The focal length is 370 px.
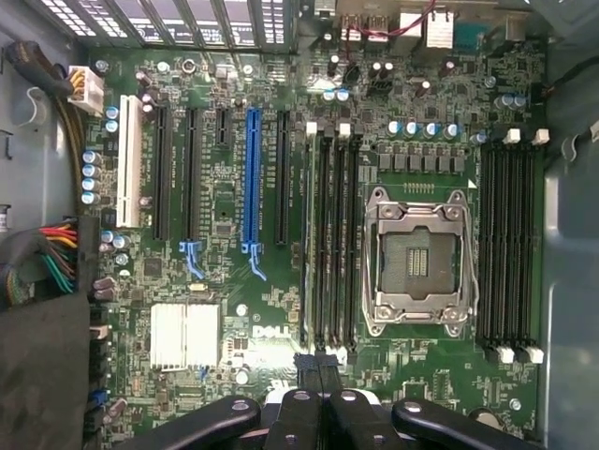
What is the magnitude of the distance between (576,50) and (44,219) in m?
0.353

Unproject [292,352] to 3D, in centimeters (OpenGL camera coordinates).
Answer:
(-0.4, -8.7, -25.9)

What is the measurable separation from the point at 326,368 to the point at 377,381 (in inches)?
6.01

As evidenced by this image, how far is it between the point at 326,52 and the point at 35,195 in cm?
21.0

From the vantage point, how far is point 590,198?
229mm

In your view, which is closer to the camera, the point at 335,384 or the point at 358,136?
the point at 335,384

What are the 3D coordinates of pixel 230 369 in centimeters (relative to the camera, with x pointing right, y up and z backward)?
(-4.8, -9.8, -25.7)

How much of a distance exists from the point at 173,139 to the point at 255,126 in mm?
59

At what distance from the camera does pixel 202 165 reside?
0.258m

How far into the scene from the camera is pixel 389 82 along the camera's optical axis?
25.1 centimetres

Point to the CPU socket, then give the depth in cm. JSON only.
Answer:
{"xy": [414, 262], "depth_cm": 25.9}

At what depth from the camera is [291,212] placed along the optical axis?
25.9 cm

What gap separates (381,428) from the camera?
0.271ft

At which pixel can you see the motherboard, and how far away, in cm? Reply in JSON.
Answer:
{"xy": [235, 216], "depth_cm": 25.8}

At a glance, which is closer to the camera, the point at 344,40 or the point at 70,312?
the point at 70,312

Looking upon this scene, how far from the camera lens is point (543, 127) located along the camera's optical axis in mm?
266

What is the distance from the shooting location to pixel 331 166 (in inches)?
10.18

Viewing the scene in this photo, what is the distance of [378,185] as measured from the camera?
26.1 cm

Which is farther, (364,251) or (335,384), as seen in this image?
(364,251)
